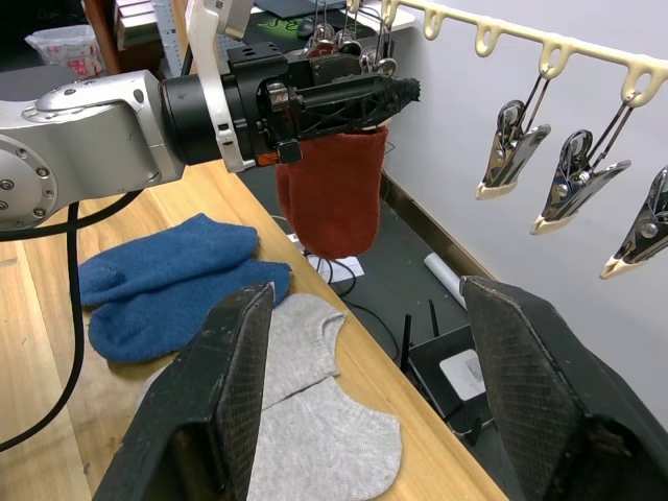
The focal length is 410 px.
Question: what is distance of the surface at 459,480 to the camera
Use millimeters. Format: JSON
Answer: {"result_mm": 296}

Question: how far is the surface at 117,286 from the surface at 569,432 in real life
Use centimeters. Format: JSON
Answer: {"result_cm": 39.9}

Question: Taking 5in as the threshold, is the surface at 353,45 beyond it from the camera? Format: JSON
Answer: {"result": true}

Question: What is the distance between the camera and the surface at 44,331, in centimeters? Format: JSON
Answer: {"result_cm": 36.2}

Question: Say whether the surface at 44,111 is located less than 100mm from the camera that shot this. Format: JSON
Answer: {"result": false}

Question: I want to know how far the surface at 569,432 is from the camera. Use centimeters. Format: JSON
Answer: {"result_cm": 6.0}

